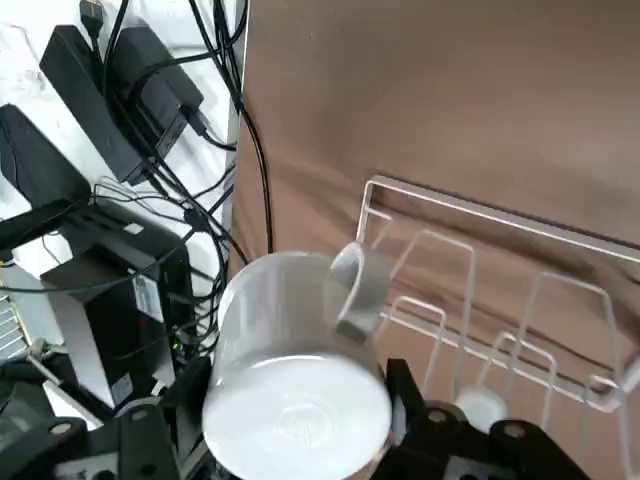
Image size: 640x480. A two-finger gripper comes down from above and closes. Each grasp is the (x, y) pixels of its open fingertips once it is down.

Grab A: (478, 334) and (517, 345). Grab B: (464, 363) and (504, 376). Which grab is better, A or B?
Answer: B

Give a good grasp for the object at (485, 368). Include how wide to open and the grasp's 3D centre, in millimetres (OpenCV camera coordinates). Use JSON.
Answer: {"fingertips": [[476, 361], [499, 369]], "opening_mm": 20, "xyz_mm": [152, 110, 353]}

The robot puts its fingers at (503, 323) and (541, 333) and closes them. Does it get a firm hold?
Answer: Yes

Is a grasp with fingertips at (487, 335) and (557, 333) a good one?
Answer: No

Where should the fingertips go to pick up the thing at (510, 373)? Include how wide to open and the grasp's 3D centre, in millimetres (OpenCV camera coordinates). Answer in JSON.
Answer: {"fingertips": [[492, 314], [548, 354]], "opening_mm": 55, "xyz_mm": [166, 75, 323]}

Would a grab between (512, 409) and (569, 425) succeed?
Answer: No

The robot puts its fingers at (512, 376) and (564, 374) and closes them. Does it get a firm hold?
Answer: No

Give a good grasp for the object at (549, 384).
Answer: [[526, 385], [567, 395]]

